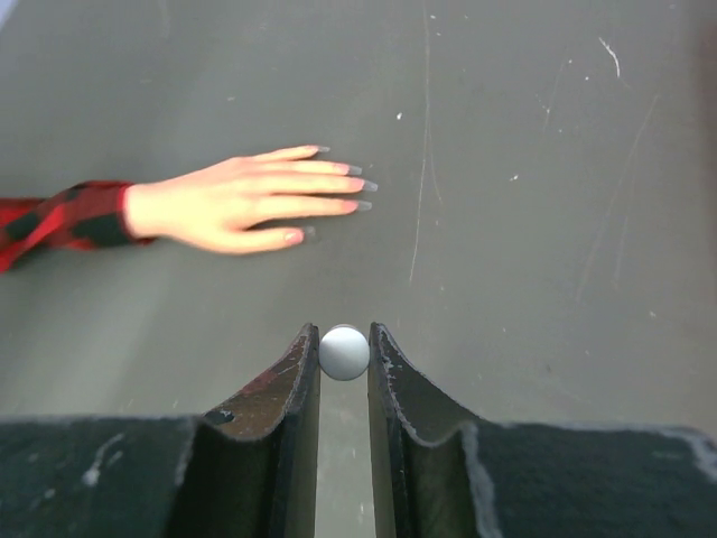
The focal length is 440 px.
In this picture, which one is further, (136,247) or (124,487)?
(136,247)

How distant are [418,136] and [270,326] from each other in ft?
0.667

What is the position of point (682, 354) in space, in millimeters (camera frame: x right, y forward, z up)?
(219, 292, -55)

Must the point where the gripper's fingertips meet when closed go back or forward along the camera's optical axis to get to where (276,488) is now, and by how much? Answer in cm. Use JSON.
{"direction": "back", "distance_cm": 9.6}

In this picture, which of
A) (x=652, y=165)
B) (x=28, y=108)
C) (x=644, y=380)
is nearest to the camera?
(x=644, y=380)

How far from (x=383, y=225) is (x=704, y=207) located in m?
0.234

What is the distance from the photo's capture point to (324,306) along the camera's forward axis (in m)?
0.354

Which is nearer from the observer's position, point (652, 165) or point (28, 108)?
point (652, 165)

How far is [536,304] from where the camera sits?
1.052 feet

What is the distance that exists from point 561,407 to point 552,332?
5.2 cm

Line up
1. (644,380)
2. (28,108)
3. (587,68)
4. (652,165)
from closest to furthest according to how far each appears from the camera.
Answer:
1. (644,380)
2. (652,165)
3. (587,68)
4. (28,108)

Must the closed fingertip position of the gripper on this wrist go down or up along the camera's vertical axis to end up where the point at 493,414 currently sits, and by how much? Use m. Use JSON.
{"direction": "down", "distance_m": 0.079}

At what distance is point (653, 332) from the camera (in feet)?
0.984

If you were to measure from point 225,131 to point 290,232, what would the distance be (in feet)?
0.447

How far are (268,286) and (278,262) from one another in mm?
22

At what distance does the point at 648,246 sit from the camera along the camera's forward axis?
0.315 metres

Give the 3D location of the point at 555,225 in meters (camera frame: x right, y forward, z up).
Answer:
(0.150, 0.333, 0.036)

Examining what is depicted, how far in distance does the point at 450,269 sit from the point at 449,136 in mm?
117

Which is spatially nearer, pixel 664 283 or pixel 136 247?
pixel 664 283

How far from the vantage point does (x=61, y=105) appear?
0.473 metres

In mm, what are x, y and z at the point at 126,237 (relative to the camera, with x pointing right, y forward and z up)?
(-199, 373, 30)

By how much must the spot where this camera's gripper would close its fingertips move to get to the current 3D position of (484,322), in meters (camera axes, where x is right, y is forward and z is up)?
(0.097, 0.176, -0.016)

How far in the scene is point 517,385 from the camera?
30.9 cm

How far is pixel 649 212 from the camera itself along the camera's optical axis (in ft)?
1.053

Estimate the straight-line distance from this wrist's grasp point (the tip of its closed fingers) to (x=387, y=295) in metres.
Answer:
0.198

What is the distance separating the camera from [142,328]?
1.253 ft

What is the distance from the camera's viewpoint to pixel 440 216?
35.3 centimetres
